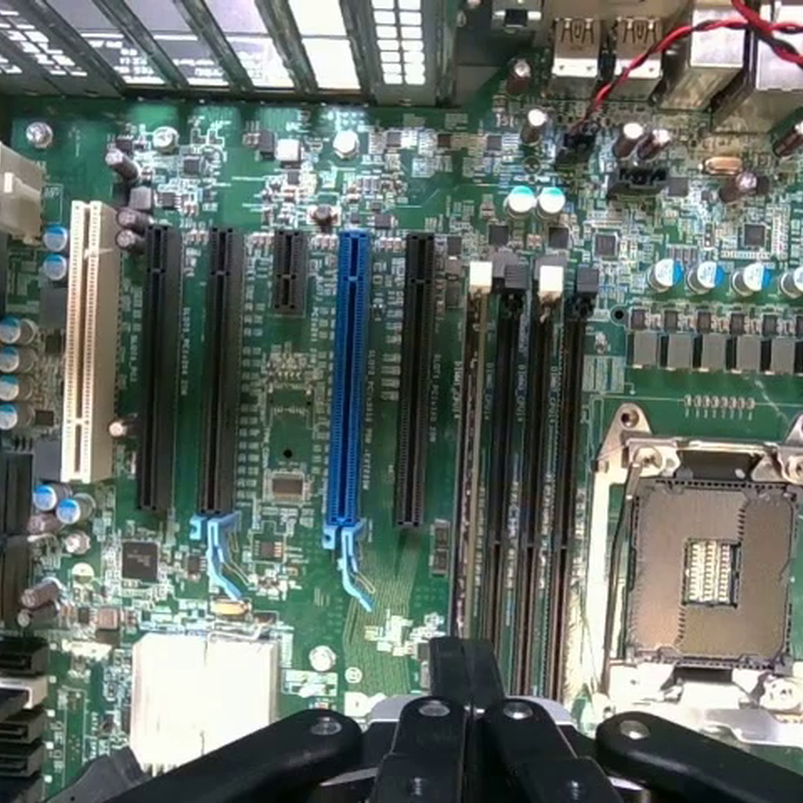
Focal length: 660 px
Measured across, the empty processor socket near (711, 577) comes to 0.049 meters.
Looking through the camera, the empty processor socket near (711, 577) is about 0.207 meters away.
